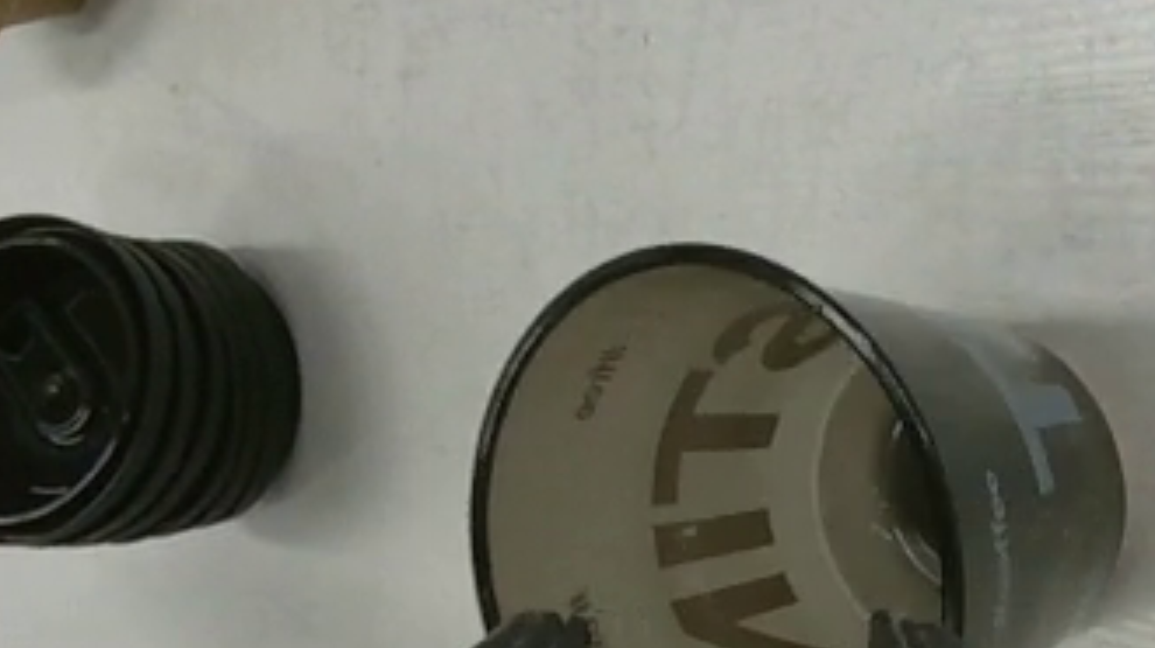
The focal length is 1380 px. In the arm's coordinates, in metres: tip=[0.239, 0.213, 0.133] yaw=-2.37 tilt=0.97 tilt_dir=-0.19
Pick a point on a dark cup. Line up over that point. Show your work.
Dark cup: at (82, 383)
Where the gripper would land: (1017, 492)
Offset right in the picture ≈ -0.282 m
Offset up in the picture ≈ -0.003 m
Picture right, in the arm's axes = (cos(yaw), sin(yaw)) = (cos(-2.37), sin(-2.37)) = (-0.717, -0.697)
Picture up, in the arm's axes = (-sin(yaw), cos(yaw)) = (0.697, -0.717)
Move = offset right · picture right + offset up · picture up = -0.282 · (-0.717, -0.697) + (-0.003) · (0.697, -0.717) = (0.200, 0.199) m
Target = tip + move = (0.239, 0.213) + (0.200, 0.199) = (0.439, 0.412) m
Length of the move = √(0.200² + 0.199²) = 0.282 m
Lined up before the move (within 0.02 m)? 0.282 ≥ 0.02, so no
